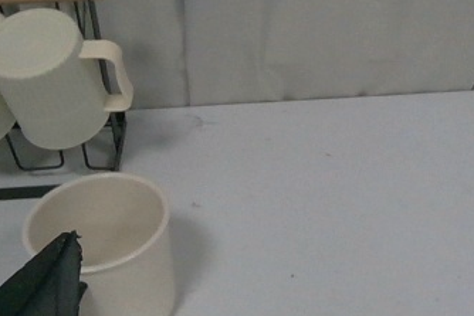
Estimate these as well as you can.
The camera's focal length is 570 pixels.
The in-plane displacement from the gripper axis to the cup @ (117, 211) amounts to 10 cm left and 21 cm down.
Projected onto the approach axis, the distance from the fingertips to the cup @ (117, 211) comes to 25 cm.
